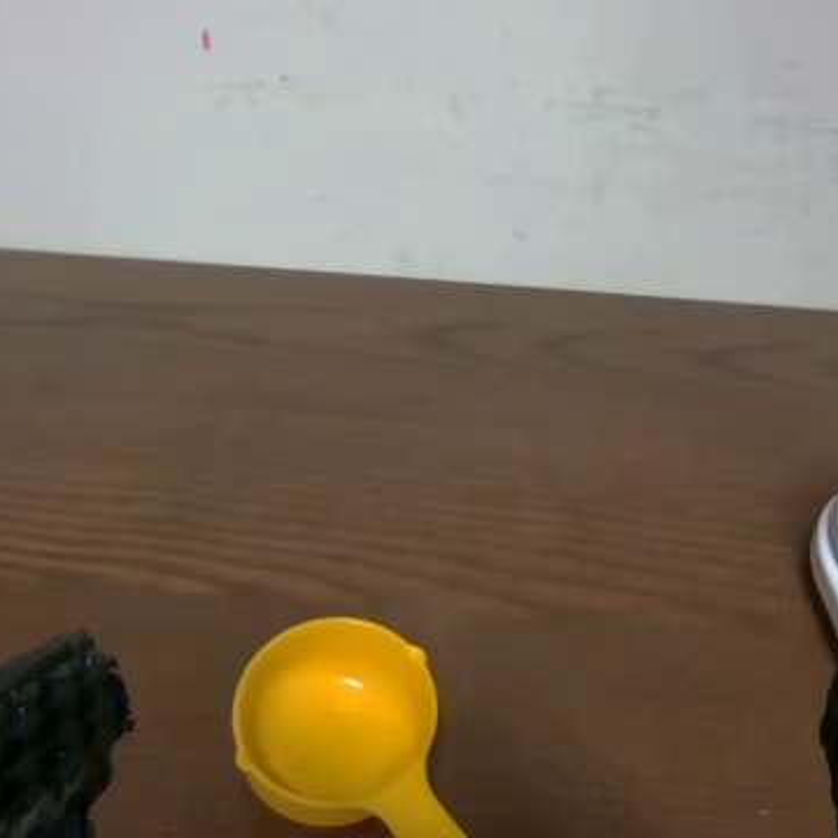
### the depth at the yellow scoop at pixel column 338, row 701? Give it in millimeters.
Relative to the camera, the yellow scoop at pixel column 338, row 701 sits at a depth of 266 millimeters.

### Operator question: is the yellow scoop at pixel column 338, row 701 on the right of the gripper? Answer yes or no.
No.

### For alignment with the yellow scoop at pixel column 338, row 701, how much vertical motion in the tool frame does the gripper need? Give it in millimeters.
To line the gripper up with the yellow scoop at pixel column 338, row 701 in its own frame, it must move 134 millimeters down.

